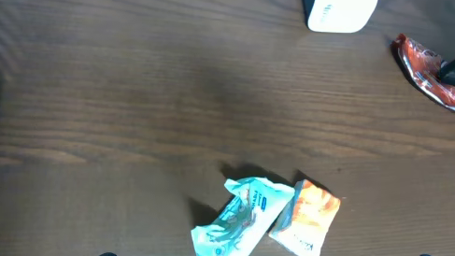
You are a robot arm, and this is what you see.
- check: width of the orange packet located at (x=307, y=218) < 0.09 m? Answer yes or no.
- Yes.
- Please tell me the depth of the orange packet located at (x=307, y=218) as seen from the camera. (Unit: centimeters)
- Approx. 32.2 cm.
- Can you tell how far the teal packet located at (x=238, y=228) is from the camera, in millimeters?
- Approx. 300 mm.
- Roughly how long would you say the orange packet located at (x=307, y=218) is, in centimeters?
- Approx. 7.7 cm.
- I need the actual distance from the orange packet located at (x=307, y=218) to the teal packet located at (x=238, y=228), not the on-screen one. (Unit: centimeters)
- Approx. 7.5 cm.
